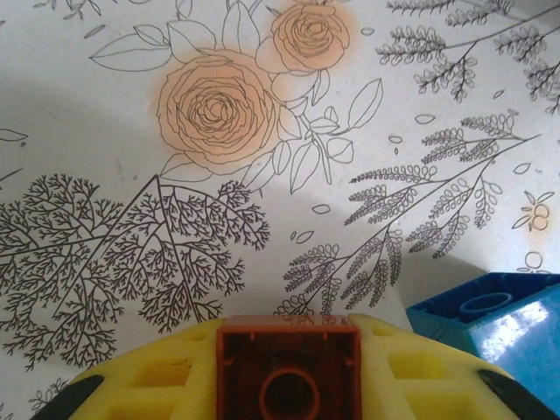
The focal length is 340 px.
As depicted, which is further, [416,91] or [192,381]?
[416,91]

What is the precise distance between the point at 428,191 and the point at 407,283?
0.100ft

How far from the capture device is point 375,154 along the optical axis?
11.2cm

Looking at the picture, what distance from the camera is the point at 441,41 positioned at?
0.394 ft

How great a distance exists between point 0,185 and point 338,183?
0.103 m

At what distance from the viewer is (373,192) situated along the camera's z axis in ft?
0.359

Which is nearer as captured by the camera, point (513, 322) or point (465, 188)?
point (513, 322)

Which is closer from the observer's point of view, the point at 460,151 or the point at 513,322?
the point at 513,322

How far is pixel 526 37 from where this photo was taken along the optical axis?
4.83 inches

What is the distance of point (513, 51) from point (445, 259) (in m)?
0.081

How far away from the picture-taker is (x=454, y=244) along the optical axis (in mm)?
108

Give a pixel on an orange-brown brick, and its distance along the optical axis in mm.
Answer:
(289, 372), 73 mm

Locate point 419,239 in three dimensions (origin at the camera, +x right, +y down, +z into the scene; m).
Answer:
(0.043, 0.009, 0.108)

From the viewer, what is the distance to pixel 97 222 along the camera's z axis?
0.102 meters

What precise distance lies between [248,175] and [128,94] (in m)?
0.047

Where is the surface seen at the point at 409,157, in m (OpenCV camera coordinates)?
(0.042, -0.017, 0.112)

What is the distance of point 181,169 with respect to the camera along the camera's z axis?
106 mm

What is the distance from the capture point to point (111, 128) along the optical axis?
107 millimetres
